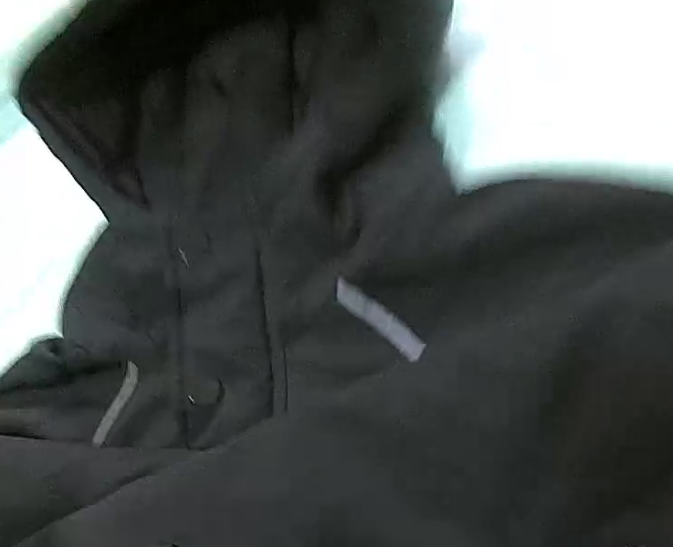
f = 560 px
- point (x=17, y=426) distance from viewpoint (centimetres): 25.6
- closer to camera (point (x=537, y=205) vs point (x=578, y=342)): point (x=578, y=342)
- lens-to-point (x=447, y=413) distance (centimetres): 15.6
